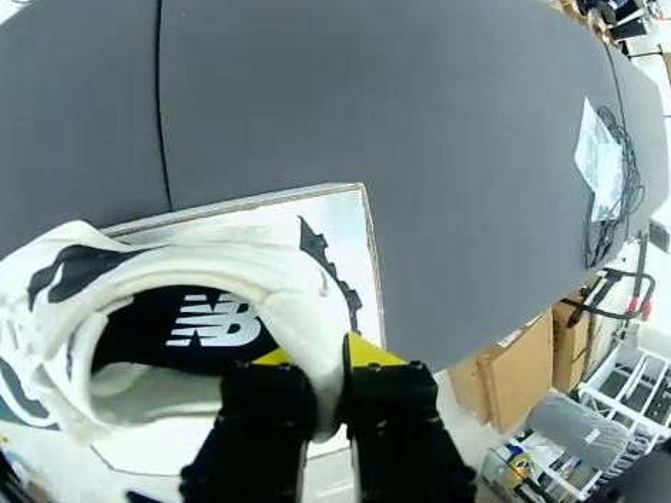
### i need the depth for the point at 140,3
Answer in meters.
About 0.214 m

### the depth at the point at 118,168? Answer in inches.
About 10.3 in

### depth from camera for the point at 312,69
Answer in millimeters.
About 301 mm

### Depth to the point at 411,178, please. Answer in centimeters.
About 36.5 cm

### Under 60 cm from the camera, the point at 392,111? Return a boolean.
True

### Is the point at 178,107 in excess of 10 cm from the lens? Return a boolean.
True

